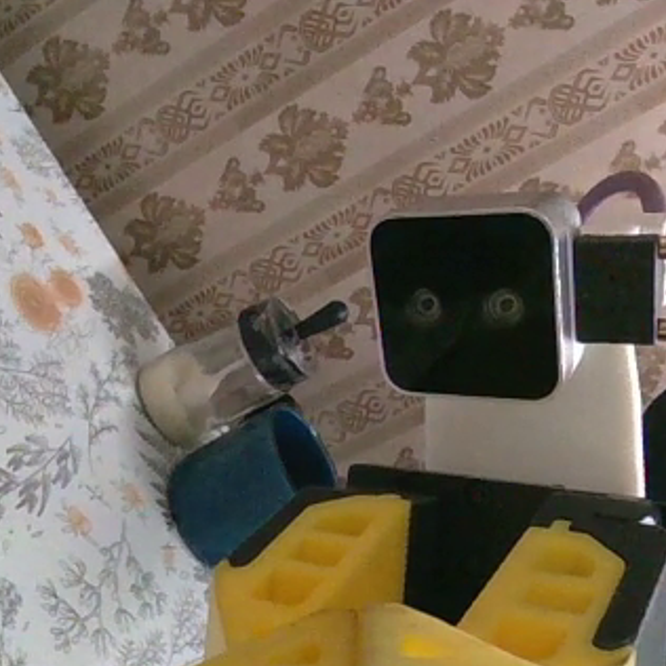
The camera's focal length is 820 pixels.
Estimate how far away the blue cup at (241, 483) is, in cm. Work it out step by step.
Real size: about 11.4 cm
Edges: (177, 527), (316, 432)
Size in pixels = sqrt((316 - 177)^2 + (527 - 432)^2) = 168 px
Distance = focal length * real size / size in pixels = 820 * 11.4 / 168 = 55.6 cm
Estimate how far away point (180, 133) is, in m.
0.65
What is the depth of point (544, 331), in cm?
17.2
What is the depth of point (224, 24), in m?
0.62
